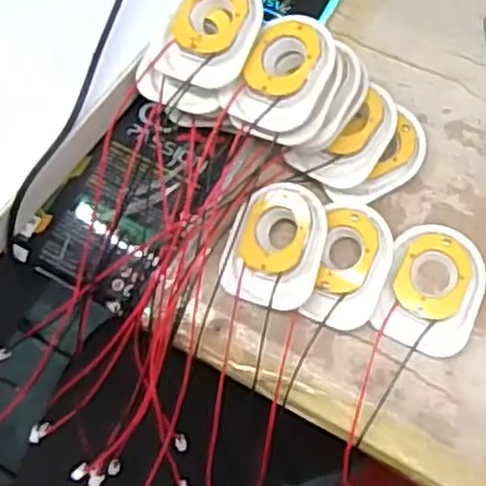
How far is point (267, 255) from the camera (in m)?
0.336
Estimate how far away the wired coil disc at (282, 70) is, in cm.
33.8
